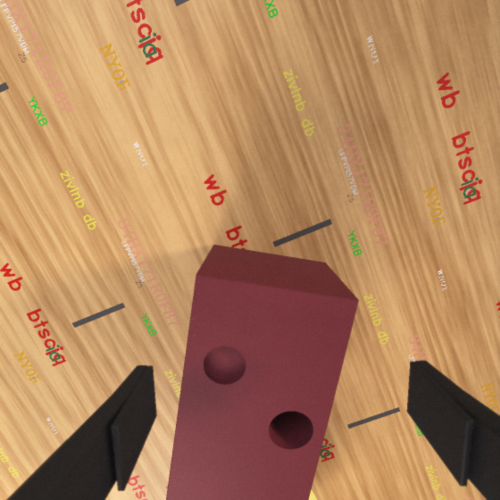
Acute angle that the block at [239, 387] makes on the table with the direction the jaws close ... 79 deg
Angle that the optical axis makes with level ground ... 78 deg
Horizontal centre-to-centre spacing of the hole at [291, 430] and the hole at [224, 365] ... 5 cm
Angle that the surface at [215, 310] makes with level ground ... 0 deg
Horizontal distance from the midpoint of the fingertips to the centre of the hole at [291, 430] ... 5 cm
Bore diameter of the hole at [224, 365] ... 2 cm
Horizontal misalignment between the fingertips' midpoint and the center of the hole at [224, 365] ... 3 cm
